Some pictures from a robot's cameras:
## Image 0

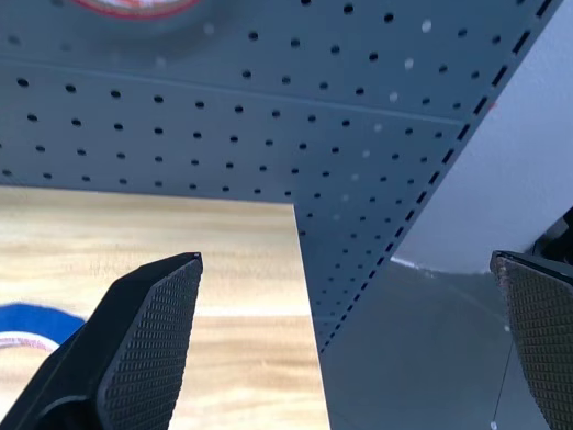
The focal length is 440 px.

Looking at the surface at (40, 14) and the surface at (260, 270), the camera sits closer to the surface at (40, 14).
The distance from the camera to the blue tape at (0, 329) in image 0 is 0.243 meters.
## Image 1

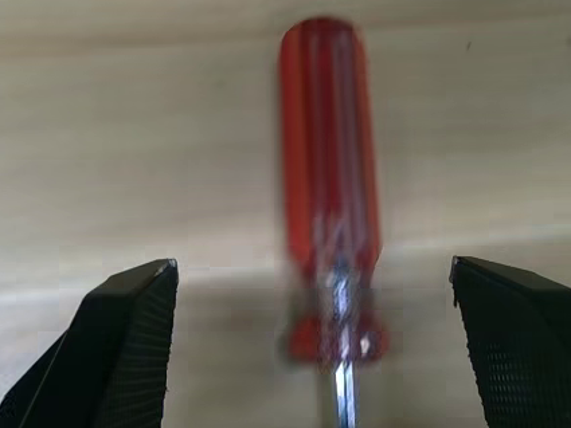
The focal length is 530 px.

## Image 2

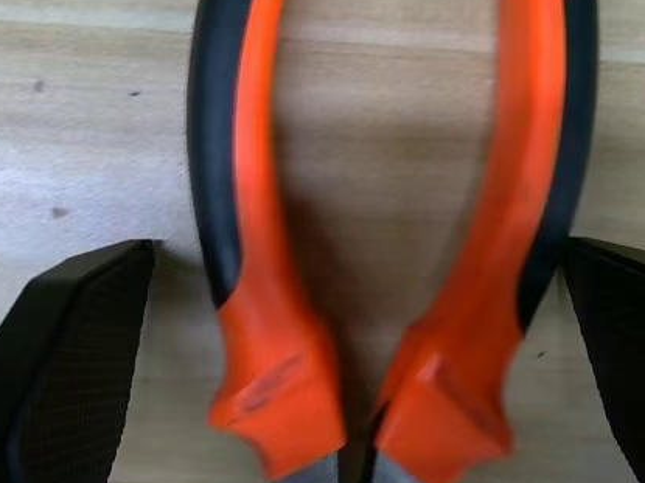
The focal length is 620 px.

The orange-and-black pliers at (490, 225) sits 0.092 meters from the camera.
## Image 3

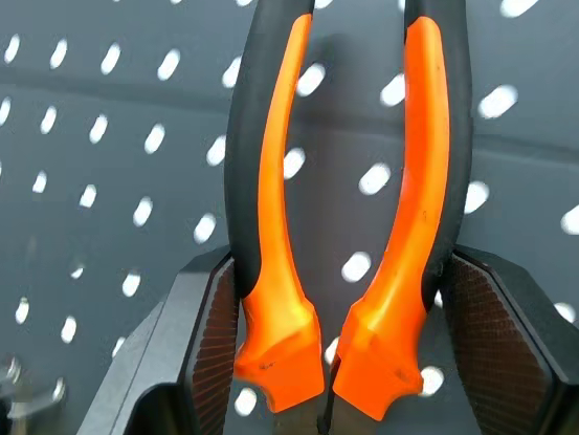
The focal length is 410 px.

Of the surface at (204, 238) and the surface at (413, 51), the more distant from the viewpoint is the surface at (204, 238).
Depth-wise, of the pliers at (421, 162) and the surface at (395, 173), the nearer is the pliers at (421, 162).
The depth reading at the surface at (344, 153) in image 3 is 0.119 meters.
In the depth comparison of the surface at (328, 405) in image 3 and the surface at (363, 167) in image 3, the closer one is the surface at (328, 405) in image 3.
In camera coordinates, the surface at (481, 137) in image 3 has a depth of 0.109 meters.
